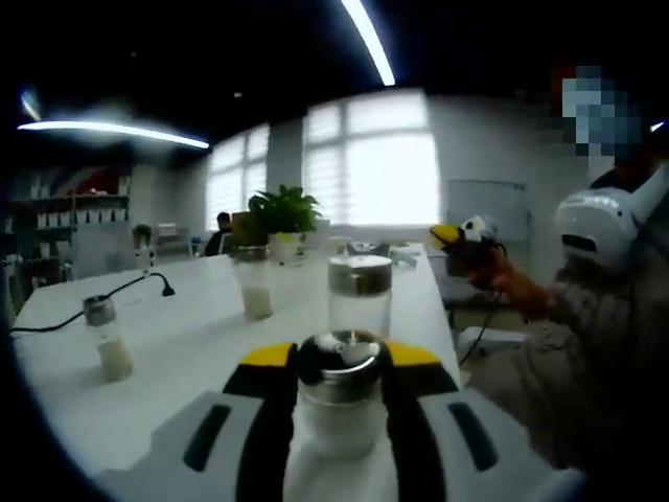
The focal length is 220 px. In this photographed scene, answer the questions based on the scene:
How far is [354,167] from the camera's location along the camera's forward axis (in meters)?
2.549

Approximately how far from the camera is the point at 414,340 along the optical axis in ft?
0.875

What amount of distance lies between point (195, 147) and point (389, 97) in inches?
158.27

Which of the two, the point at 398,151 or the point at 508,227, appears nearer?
the point at 508,227

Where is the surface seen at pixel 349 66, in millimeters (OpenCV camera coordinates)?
(119, -2321, 2082)

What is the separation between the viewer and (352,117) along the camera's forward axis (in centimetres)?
248.9

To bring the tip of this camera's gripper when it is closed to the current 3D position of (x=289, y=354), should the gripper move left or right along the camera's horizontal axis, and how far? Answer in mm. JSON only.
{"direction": "left", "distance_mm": 24}

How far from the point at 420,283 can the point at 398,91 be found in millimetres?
2745

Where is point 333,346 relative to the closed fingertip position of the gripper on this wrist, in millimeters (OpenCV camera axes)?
(-1, 1, -18)

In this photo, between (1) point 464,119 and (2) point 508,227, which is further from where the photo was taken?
(1) point 464,119

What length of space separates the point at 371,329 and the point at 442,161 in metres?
2.519

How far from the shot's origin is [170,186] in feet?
12.788

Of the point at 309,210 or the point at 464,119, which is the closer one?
the point at 309,210

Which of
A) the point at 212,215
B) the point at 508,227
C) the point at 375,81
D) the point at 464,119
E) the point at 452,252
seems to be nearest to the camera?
the point at 452,252

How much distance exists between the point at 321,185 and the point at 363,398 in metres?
2.793

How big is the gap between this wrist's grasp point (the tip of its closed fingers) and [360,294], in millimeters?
43

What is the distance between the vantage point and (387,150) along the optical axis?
237.8 centimetres

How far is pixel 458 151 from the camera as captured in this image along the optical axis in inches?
81.13

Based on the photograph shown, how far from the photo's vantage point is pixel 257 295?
347 millimetres

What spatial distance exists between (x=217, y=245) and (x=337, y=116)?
2275 millimetres

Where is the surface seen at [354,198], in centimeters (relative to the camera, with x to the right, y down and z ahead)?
(17.5, -59.9, 258.4)

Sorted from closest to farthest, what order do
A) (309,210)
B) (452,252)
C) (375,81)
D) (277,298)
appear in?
(452,252) → (277,298) → (309,210) → (375,81)

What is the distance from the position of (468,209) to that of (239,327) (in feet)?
7.332

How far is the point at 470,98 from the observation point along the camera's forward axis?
1.877 meters

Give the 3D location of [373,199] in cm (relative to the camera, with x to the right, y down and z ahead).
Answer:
(39.0, -57.0, 250.0)

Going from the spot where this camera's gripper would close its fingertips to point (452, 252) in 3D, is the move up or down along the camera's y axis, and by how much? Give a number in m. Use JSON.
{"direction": "up", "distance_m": 0.042}

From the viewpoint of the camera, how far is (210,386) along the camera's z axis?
15.9cm
